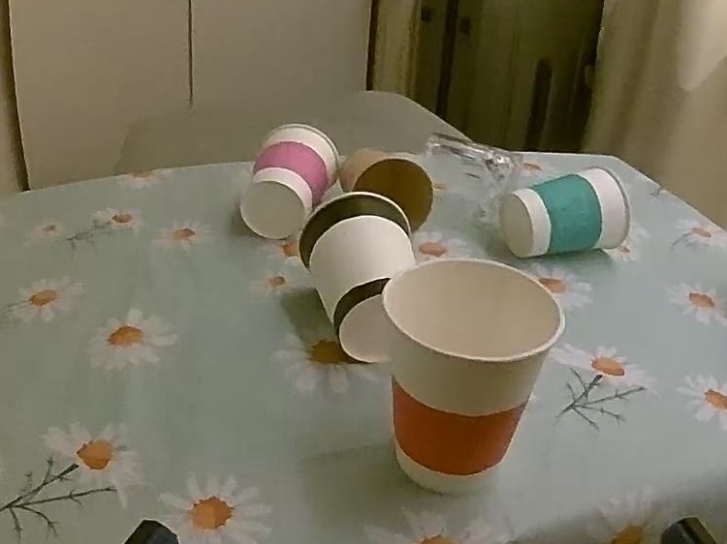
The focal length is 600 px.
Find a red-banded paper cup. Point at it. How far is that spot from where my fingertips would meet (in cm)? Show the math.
Where the fingertips would meet: at (422, 517), depth: about 13.1 cm
Red-banded paper cup: at (464, 381), depth: about 22.3 cm
Ahead = object depth - fingertip depth = 22.3 - 13.1 = 9.2 cm
Right of the fingertips: about 1.6 cm
Down from the fingertips: about -2.7 cm
Distance = sqrt(ahead^2 + right^2 + down^2) = sqrt(9.2^2 + 1.6^2 + (-2.7)^2) = 9.7 cm
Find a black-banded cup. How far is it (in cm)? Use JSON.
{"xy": [358, 275], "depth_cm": 32.9}
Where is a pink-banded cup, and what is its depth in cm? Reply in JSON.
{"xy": [290, 178], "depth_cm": 43.8}
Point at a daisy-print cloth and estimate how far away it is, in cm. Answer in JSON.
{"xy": [81, 391], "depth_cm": 30.3}
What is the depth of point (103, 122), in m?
1.37
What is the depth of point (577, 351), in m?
0.38
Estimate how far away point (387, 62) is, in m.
1.49
